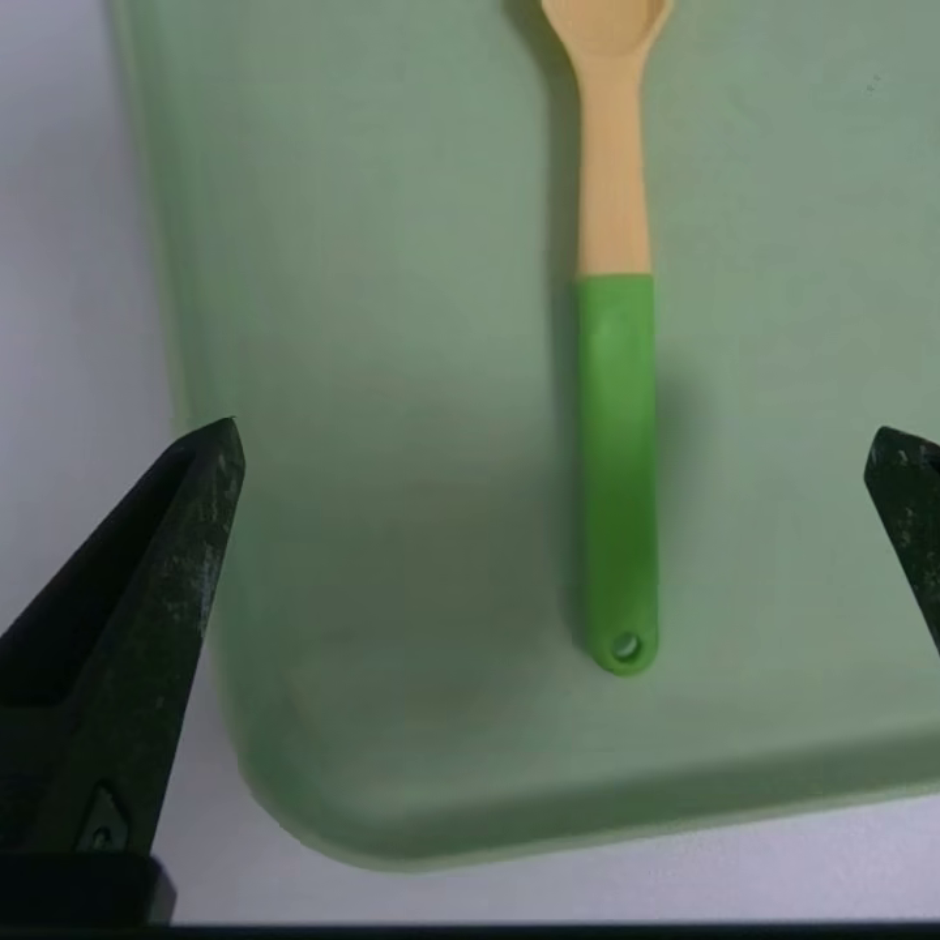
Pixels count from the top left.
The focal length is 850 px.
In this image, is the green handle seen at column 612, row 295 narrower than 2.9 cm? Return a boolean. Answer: True
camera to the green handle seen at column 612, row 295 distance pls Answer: 15.4 cm
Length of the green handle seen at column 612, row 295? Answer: 7.5 cm
